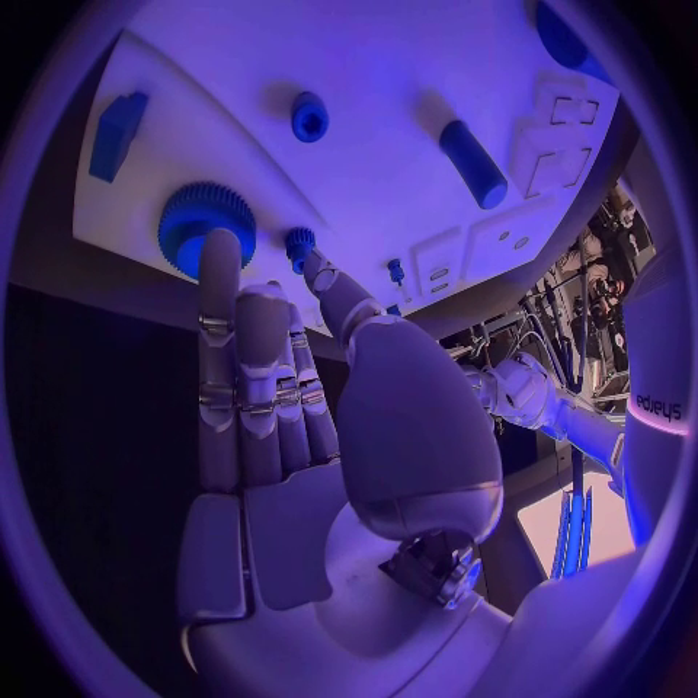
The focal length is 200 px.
the large blue gear @ [197, 218] camera distance = 3 inches.
measured depth of point [189, 262] = 3 inches.
point [505, 297] vs point [201, 223] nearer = Point [201, 223].
depth to point [441, 146] = 3 inches.
distance from camera to point [495, 265] = 9 inches.
far object point [213, 182] vs point [509, 291] = Point [509, 291].
est. distance point [509, 291] to the large blue gear @ [197, 218] = 22 inches.
